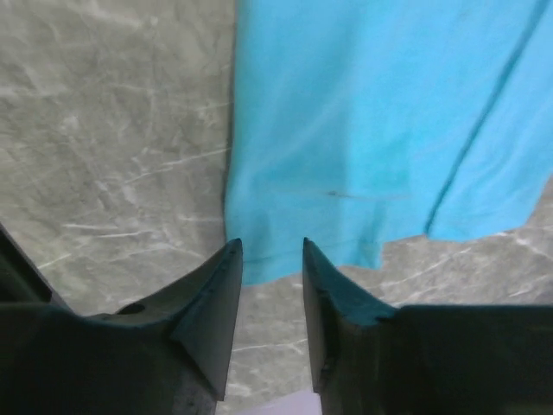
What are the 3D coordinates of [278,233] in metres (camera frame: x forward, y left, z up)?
(0.213, 0.003, -0.018)

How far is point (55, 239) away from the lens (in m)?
0.17

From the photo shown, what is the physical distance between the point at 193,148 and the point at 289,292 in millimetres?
138

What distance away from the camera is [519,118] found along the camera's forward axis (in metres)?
0.21

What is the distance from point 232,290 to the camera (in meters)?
0.14

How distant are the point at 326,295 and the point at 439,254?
0.23 m

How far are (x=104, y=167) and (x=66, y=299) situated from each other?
95 millimetres

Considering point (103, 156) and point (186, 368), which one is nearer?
point (186, 368)

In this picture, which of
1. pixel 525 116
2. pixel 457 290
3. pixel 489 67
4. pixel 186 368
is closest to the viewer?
pixel 186 368

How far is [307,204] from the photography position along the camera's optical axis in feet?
0.67

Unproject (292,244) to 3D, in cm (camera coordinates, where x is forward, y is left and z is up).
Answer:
(22.3, -0.6, -2.5)

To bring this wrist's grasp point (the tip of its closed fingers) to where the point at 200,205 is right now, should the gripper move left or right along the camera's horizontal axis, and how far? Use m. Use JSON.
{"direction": "left", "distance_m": 0.039}

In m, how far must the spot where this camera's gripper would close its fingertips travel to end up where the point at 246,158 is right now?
0.05

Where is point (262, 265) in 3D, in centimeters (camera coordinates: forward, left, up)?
(22.3, 1.4, -3.9)

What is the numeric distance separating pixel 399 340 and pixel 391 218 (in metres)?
0.20

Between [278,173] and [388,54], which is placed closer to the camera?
[388,54]

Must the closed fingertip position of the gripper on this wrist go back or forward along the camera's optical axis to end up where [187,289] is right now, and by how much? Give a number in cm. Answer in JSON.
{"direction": "back", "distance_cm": 5.9}

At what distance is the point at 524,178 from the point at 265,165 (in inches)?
8.03

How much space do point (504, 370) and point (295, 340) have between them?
29.0 centimetres

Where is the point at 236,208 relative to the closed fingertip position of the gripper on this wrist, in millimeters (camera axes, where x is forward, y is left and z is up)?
(42, 21, 17)

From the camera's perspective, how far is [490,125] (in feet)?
0.69

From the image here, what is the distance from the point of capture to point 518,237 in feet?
0.99

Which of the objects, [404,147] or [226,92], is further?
[404,147]

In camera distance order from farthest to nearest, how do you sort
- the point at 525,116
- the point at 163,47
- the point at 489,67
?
the point at 525,116 > the point at 489,67 > the point at 163,47

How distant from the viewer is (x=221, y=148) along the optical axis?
166mm

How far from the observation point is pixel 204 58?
5.49 inches

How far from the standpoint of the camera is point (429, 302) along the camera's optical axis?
0.33 metres
